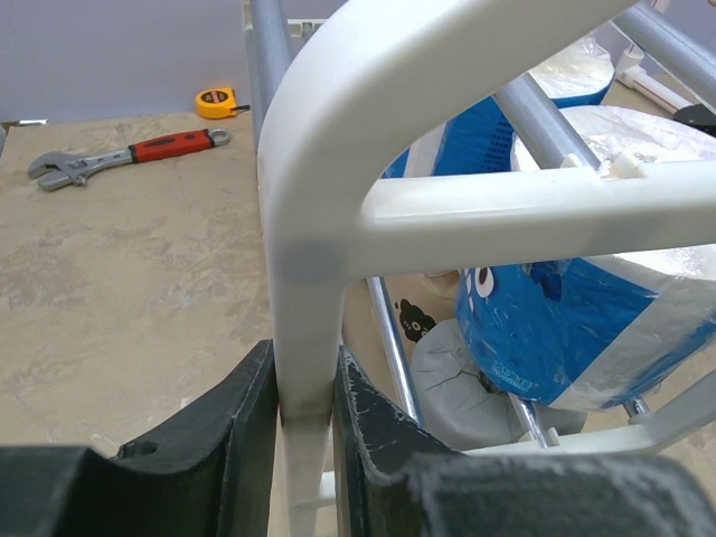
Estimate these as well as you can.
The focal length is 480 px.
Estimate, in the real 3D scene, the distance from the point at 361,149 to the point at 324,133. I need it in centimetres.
0.6 cm
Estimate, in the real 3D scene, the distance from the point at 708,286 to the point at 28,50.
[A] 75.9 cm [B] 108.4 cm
[A] 75.9 cm
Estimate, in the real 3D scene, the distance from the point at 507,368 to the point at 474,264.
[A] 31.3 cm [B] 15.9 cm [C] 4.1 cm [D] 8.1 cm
[B] 15.9 cm
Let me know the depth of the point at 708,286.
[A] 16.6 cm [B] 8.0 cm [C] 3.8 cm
[A] 16.6 cm
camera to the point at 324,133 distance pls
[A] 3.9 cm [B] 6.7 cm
[B] 6.7 cm
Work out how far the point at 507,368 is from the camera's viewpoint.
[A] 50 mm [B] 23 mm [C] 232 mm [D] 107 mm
[C] 232 mm
